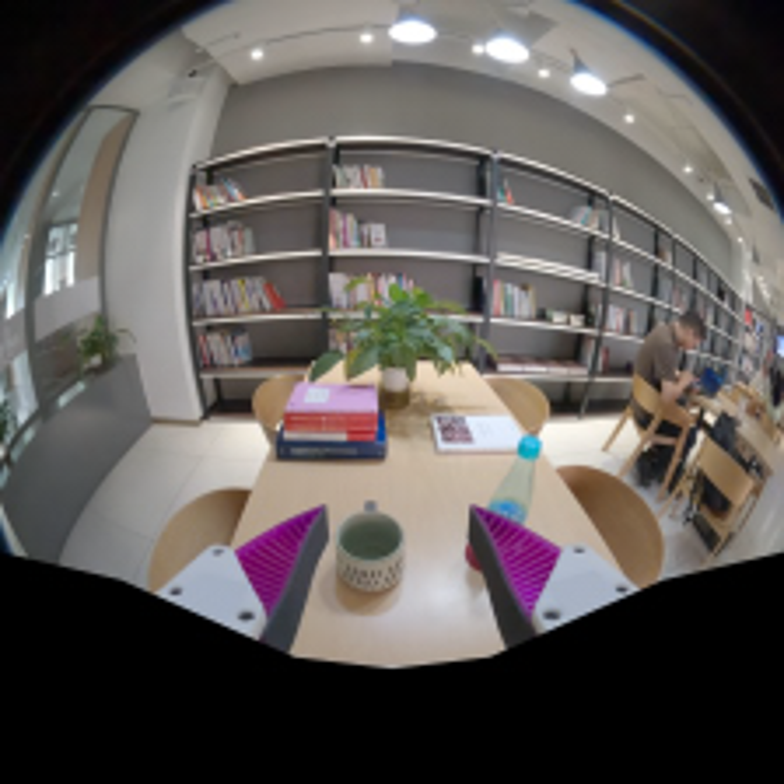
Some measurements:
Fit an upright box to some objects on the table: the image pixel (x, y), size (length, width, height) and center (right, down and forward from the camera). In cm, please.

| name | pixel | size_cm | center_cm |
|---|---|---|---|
| ceramic mug | [369, 547] | [10.5, 9.9, 9.2] | [-2.9, 23.5, 39.9] |

